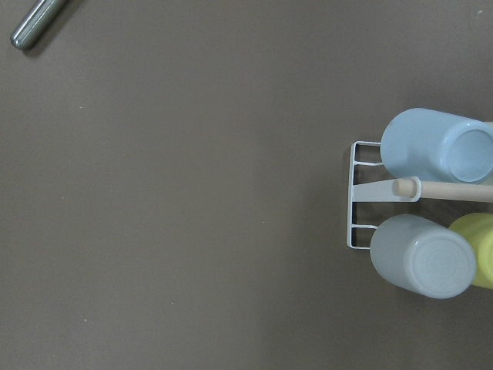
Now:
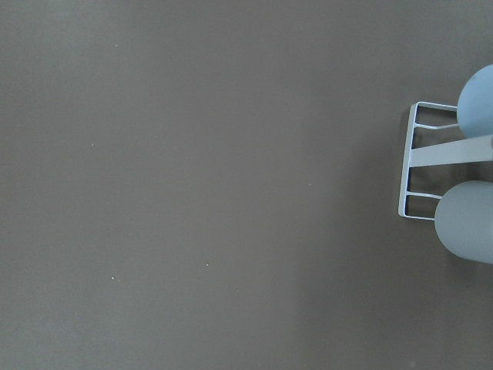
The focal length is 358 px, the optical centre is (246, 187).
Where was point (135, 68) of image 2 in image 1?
[99, 126]
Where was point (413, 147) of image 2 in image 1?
[355, 183]
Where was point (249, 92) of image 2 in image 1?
[203, 142]
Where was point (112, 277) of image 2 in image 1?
[85, 320]
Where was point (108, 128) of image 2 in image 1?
[77, 182]
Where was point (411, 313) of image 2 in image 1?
[367, 338]
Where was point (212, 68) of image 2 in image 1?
[169, 122]
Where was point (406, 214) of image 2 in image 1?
[353, 245]
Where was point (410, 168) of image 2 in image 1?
[354, 202]
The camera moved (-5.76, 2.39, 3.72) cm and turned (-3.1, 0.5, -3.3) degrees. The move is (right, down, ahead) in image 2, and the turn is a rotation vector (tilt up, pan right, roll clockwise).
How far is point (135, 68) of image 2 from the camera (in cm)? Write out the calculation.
Match in image 1: (99, 126)
Lens distortion: small
Without the rotation = (99, 126) rotated by (3.1, -0.5, 3.3) degrees = (98, 97)
Shift in x = 98 - 135 = -37 px
Pixels from centre = 98 - 246 = -148 px
Depth = (focal length * move right - pixels from centre * move ahead) / shift = (358 * (-5.76) - (-148) * 3.72) / (-37) = (-2062.08 - (-550.56)) / (-37) = -1511.52 / (-37) = 40.9 cm
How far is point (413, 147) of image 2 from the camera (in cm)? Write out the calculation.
Match in image 1: (355, 183)
Lens distortion: small
Without the rotation = (355, 183) rotated by (3.1, -0.5, 3.3) degrees = (352, 170)
Shift in x = 352 - 413 = -61 px
Pixels from centre = 352 - 246 = 106 px
Depth = (focal length * move right - pixels from centre * move ahead) / shift = (358 * (-5.76) - 106 * 3.72) / (-61) = (-2062.08 - 394.32) / (-61) = -2456.4 / (-61) = 40.3 cm
